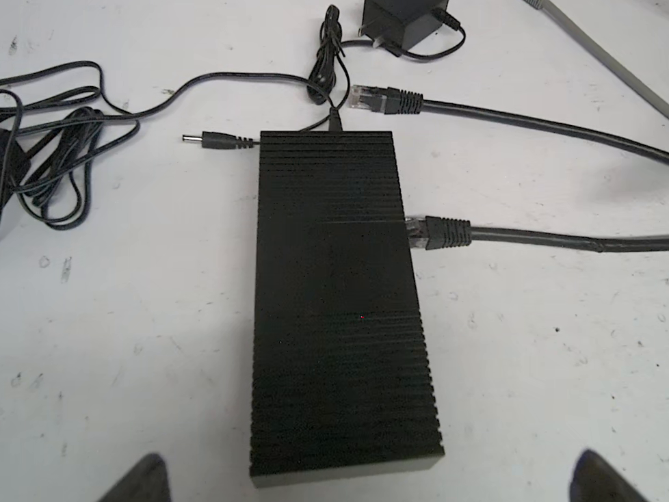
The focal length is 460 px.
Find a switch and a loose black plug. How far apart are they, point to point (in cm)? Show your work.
Switch: at (343, 306), depth ~ 18.2 cm
Loose black plug: at (370, 97), depth ~ 27.1 cm
Offset across the image ~ 9.7 cm
Depth offset = 27.1 - 18.2 = 8.9 cm
Straight-line distance = sqrt(offset across the image**2 + depth offset**2) = sqrt(9.7**2 + 8.9**2) = 13.2 cm
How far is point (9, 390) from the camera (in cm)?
17.7
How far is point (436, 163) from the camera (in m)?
0.26
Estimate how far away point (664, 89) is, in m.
0.32
